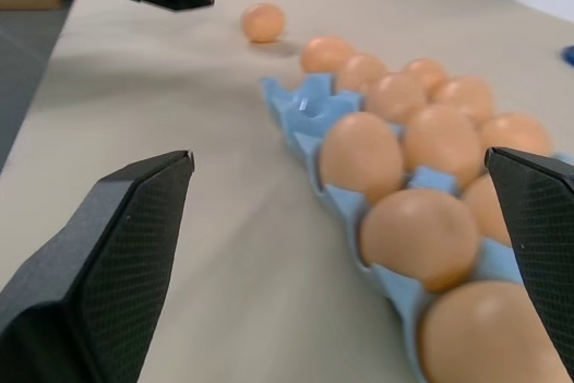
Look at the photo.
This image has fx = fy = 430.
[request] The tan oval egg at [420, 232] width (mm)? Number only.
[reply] 44
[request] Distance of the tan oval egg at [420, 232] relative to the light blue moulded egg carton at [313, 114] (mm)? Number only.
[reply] 138
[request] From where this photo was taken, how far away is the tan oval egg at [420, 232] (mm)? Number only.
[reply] 160
